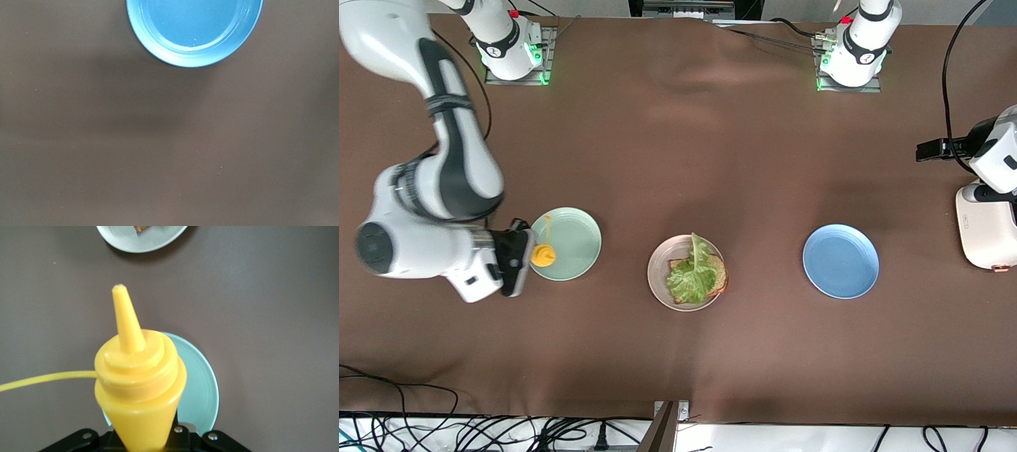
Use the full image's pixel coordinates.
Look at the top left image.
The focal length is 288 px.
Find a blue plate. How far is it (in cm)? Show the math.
Location: (194, 5)
Edge pixels: (127, 8), (261, 8)
Size in the image = 261 − 127 = 134 px
Actual size ≈ 19.5 cm
Distance = focal length × actual size / size in the image = 288 × 19.5 / 134 = 41.9 cm
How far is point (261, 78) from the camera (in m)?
0.488
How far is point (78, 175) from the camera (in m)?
0.579
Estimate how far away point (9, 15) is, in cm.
44.8
